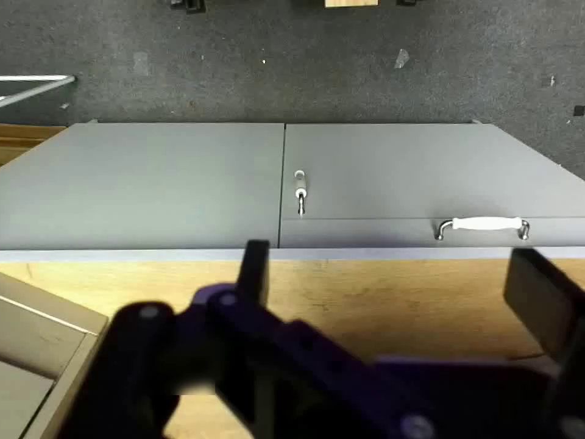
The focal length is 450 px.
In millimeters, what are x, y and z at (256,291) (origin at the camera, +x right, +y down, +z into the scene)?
(-10, 20, 126)

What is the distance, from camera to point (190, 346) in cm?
11.1

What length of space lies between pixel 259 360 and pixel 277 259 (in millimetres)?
424

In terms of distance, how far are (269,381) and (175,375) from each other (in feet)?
0.089

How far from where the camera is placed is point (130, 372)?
8.8 cm

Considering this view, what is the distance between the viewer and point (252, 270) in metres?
0.134

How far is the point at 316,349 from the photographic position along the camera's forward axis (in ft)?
0.295

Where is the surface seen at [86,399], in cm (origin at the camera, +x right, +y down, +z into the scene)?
(-3.7, 3.3, 8.2)

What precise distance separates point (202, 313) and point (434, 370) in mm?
58

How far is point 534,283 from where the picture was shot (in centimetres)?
14.0

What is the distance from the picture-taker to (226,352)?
11.2cm

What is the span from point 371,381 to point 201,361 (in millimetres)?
52

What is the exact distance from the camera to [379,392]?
7.5cm

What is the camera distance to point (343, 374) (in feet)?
0.271

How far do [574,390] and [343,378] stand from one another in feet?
0.130

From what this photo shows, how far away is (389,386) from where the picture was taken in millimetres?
77

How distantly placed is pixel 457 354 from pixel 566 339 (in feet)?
1.624

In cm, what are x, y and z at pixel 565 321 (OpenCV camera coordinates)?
(7.6, 2.9, 12.4)
